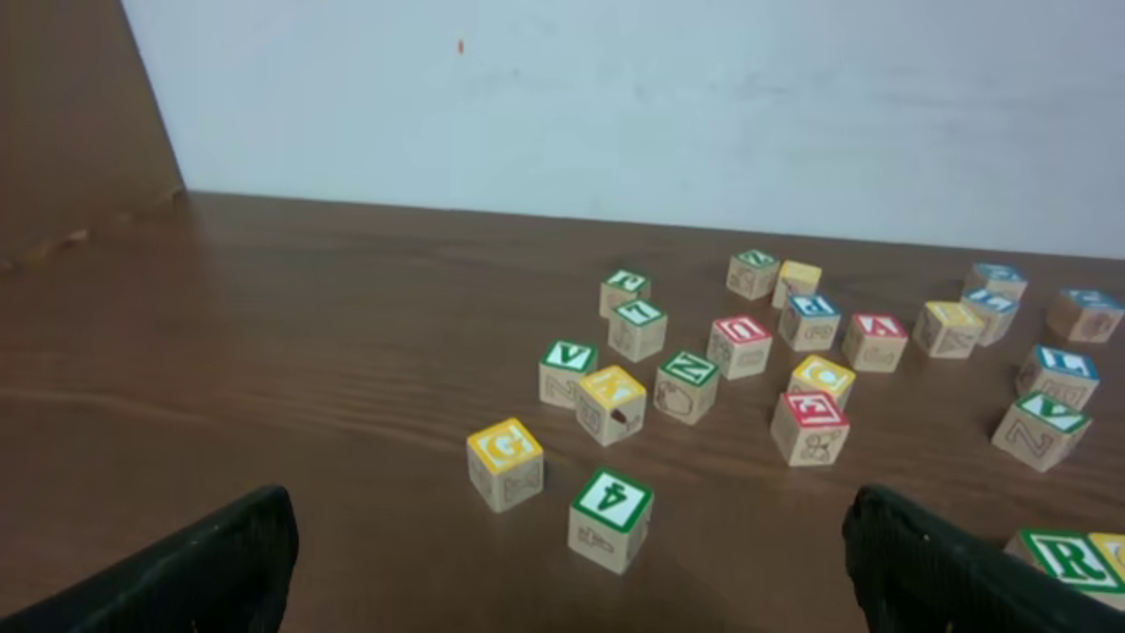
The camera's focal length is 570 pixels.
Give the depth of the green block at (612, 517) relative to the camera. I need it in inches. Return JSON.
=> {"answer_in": 10.1}
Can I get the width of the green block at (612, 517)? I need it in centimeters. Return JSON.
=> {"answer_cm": 3.9}
